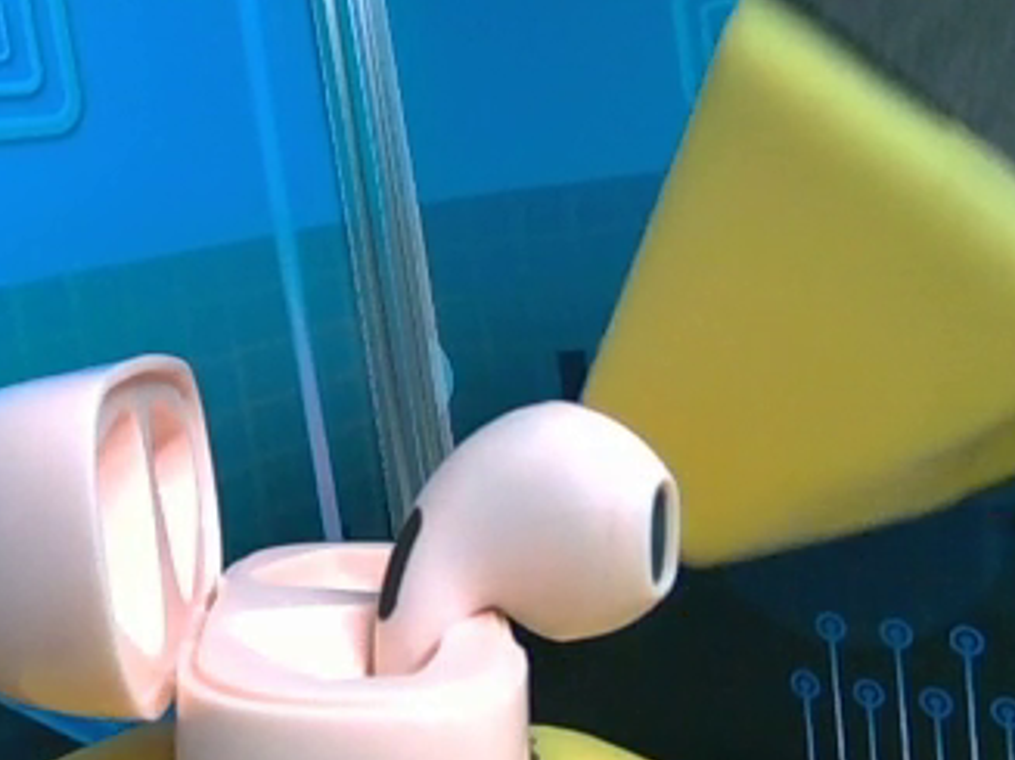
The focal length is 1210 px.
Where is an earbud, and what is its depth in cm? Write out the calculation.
Location: (544, 525)
Edges: (392, 554), (678, 498)
Size in the image = sqrt((678 - 392)^2 + (554 - 498)^2) = 291 px
True size: about 1.9 cm
Depth = focal length * true size / size in the image = 1210 * 1.9 / 291 = 7.9 cm
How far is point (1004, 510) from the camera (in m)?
0.632
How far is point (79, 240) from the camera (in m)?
0.663
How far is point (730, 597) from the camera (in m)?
0.743
